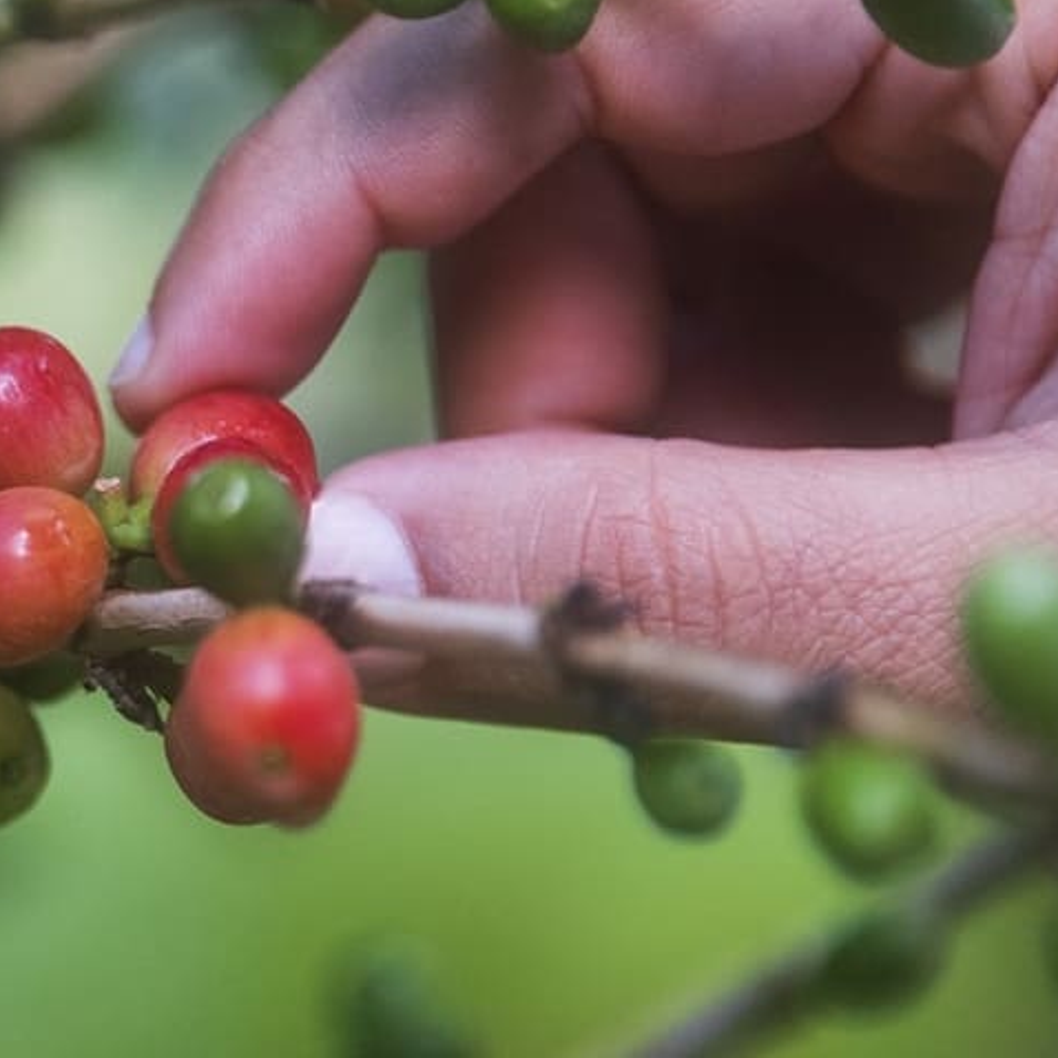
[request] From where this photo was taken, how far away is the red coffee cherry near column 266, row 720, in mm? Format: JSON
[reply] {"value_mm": 255}
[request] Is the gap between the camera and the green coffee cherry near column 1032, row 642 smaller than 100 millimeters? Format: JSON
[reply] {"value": false}
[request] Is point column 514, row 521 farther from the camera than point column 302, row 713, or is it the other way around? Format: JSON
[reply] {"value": "point column 514, row 521"}
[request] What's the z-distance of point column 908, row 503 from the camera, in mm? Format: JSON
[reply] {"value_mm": 304}
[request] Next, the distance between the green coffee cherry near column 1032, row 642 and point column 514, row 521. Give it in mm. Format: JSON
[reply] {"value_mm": 84}
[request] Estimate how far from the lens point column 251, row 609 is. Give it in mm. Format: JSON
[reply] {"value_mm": 264}
